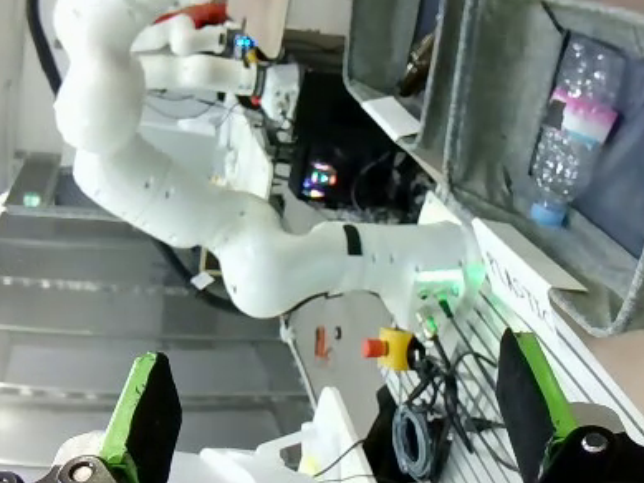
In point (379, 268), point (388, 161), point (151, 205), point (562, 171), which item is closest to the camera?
point (562, 171)

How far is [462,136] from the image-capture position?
0.56 m

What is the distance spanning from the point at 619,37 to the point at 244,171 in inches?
79.81

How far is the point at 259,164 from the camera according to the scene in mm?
2205

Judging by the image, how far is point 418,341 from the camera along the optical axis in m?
1.00

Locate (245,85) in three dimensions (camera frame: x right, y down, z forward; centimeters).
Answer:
(-26.0, -53.1, 198.8)

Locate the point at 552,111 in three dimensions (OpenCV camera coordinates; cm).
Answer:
(21.6, -12.1, 52.7)

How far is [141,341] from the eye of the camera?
404.7cm

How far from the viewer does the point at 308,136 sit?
2.11 metres

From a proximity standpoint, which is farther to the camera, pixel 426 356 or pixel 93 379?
pixel 93 379

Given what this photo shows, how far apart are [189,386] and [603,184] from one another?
366.6cm

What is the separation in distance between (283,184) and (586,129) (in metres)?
1.90

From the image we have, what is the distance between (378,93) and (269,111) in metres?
1.30

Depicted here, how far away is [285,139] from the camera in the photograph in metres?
2.12

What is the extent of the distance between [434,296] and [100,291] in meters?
3.88

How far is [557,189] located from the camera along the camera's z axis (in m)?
0.52

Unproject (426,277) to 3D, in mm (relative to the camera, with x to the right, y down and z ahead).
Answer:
(161, 55, 916)

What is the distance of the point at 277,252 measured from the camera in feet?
2.67

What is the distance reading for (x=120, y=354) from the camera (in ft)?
12.77

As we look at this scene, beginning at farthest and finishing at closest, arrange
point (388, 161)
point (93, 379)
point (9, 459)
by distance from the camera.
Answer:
point (93, 379) → point (9, 459) → point (388, 161)

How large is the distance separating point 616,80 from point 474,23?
0.14m

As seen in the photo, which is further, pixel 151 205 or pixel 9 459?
pixel 9 459
